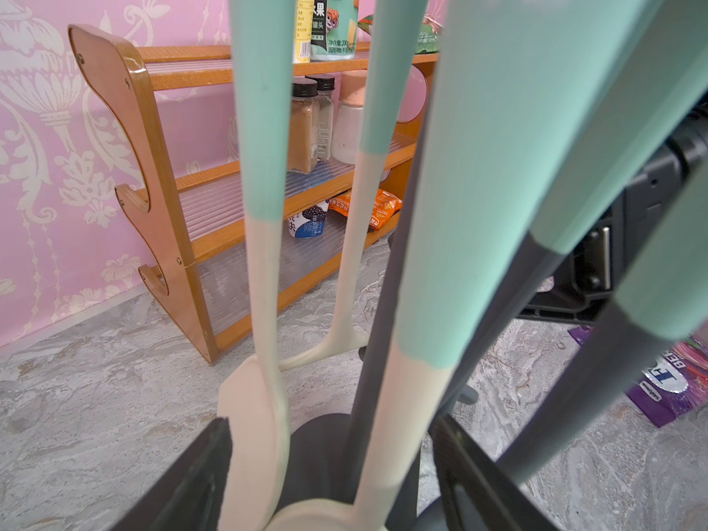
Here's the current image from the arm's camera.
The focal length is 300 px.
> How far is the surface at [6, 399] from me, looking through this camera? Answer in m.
Looks like 0.292 m.
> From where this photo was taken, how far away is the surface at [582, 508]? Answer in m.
Estimated at 0.312 m.
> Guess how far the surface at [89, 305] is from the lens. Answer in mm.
406 mm, roughly.
